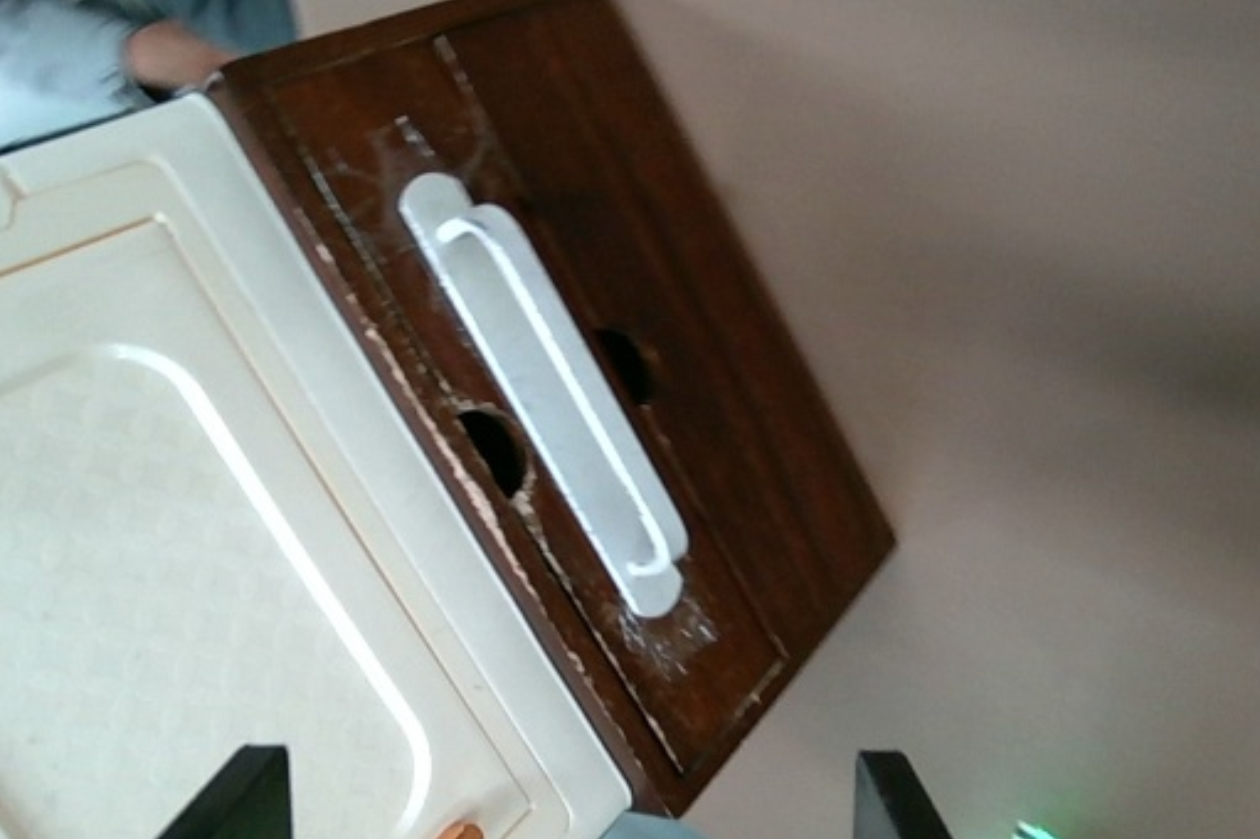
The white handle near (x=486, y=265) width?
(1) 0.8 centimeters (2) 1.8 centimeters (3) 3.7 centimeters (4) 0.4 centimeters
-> 3
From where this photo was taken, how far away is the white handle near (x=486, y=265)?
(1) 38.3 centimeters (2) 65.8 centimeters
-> 1
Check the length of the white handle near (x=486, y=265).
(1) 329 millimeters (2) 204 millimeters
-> 2
